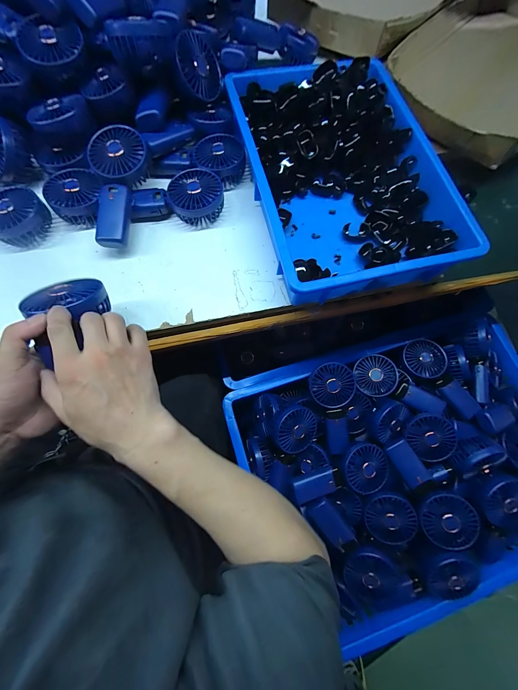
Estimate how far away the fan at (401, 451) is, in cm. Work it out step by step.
Opposite edges: (383, 401), (413, 490)
Real span: about 17.5 cm
Span in the image = sqrt((413 - 383)^2 + (490 - 401)^2) = 94 px
Focal length: about 280 px
Depth = focal length * real span / span in the image = 280 * 17.5 / 94 = 52.1 cm
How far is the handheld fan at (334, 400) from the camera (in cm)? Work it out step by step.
Opposite edges: (321, 364), (348, 447)
Real span: about 17.0 cm
Span in the image = sqrt((348 - 321)^2 + (447 - 364)^2) = 87 px
Depth = focal length * real span / span in the image = 280 * 17.0 / 87 = 54.7 cm
